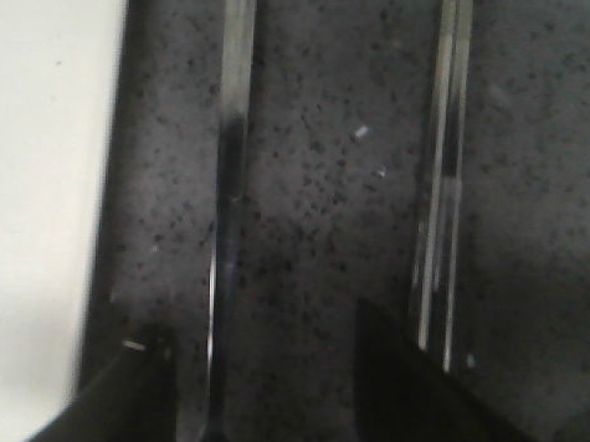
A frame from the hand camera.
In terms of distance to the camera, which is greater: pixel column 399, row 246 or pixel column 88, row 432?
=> pixel column 399, row 246
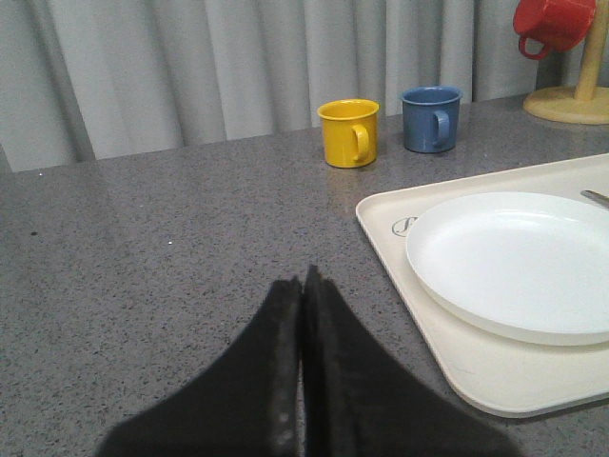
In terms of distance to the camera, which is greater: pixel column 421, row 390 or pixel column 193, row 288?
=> pixel column 193, row 288
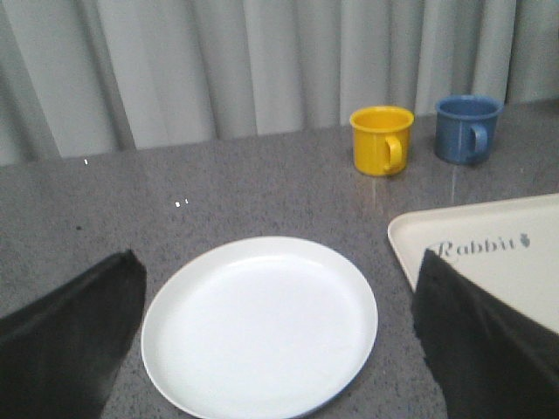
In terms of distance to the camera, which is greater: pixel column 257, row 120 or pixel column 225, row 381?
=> pixel column 257, row 120
